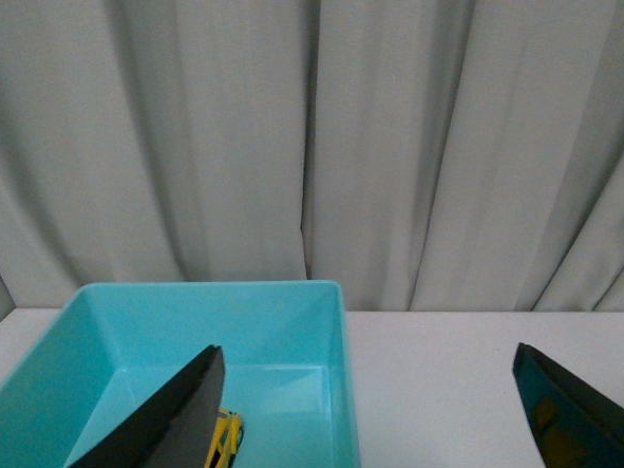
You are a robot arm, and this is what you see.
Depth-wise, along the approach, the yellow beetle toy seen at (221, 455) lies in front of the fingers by 128 millimetres.
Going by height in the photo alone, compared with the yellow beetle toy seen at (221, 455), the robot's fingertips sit higher.
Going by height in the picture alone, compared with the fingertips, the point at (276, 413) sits lower.
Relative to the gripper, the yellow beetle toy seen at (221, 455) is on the left.
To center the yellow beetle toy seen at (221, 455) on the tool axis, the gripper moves 88 millimetres to the left and 224 millimetres down.
